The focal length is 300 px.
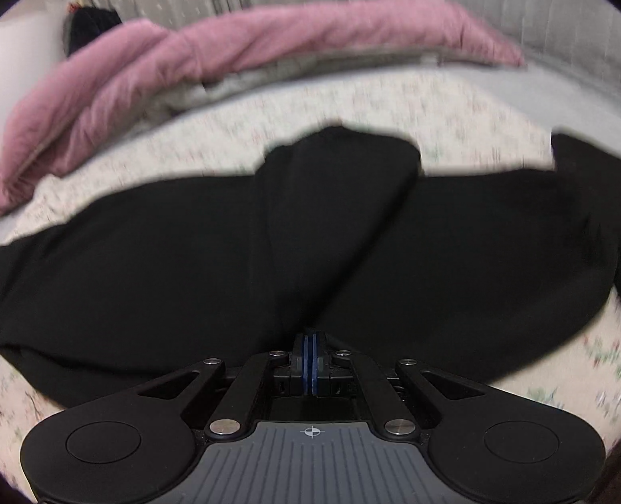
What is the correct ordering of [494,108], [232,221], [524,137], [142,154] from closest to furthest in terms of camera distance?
[232,221] < [524,137] < [494,108] < [142,154]

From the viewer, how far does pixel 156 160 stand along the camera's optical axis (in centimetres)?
45.3

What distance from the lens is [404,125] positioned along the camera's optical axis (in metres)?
0.380

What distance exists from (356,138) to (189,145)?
308 mm

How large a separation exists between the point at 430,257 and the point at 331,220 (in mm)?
80

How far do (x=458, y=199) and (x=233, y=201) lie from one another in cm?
21.0

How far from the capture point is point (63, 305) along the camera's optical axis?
23.3cm

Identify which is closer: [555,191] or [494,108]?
[555,191]

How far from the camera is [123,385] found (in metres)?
0.176

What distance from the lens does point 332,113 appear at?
44.5 cm

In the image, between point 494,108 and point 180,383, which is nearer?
point 180,383

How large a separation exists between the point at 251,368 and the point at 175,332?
5.73 inches

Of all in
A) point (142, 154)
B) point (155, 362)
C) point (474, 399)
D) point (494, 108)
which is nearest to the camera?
point (474, 399)

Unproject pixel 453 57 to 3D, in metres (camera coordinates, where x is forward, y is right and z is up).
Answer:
(0.608, 0.388, 0.542)

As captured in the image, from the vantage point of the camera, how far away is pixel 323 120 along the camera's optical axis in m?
0.426

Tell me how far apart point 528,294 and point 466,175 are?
0.136m

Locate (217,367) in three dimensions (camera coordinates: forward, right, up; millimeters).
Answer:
(83, -29, -35)

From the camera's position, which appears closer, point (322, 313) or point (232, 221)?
point (322, 313)

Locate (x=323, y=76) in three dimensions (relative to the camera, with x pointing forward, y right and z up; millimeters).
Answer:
(632, 31, 433)

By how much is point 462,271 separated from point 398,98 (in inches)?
15.78

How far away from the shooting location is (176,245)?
0.253m

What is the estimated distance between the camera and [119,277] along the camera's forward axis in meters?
0.239

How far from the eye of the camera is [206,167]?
0.383 meters
